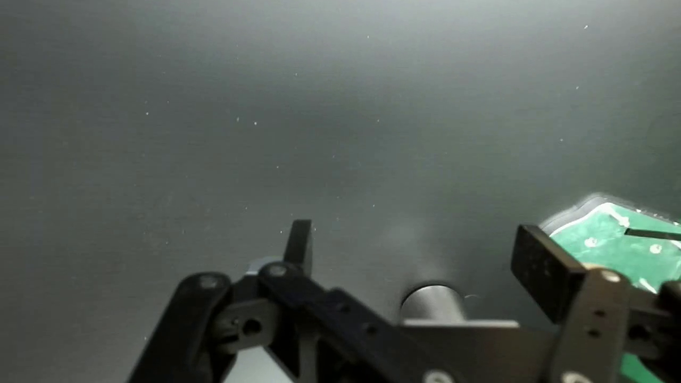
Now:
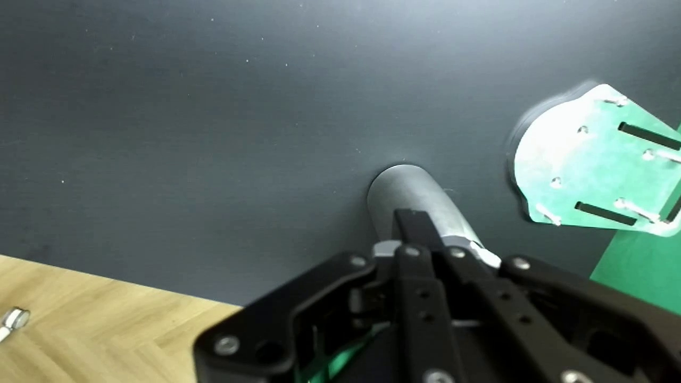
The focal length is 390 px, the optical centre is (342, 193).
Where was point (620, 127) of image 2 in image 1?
[626, 232]
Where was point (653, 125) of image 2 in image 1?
[656, 226]
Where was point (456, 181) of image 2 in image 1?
[479, 288]
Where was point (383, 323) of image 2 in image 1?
on the gripper
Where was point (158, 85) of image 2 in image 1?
[212, 262]
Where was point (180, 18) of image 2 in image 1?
[222, 211]
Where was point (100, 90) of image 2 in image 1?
[165, 273]
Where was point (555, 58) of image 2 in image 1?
[559, 184]
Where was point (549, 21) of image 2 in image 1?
[550, 157]
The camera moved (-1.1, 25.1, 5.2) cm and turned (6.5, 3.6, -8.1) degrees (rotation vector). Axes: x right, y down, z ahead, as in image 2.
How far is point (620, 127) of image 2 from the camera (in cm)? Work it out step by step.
In image 1: (626, 232)
Lens distortion: small
With the camera's turn undone = (626, 232) rotated by (-6.5, -3.6, 8.1) degrees = (585, 312)
Shift in y = 312 - 127 = 185 px
Pixels from centre = 312 - 193 = 119 px
Depth = (focal length * move down - pixels from centre * move ahead) / shift = (390 * 25.1 - 119 * 5.2) / 185 = (9789 - 618.8) / 185 = 9170.2 / 185 = 49.6 cm
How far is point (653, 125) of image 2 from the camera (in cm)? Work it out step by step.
In image 1: (656, 226)
Lens distortion: small
With the camera's turn undone = (656, 226) rotated by (-6.5, -3.6, 8.1) degrees = (613, 310)
Shift in y = 310 - 125 = 185 px
Pixels from centre = 310 - 193 = 117 px
Depth = (focal length * move down - pixels from centre * move ahead) / shift = (390 * 25.1 - 117 * 5.2) / 185 = (9789 - 608.4) / 185 = 9180.6 / 185 = 49.6 cm
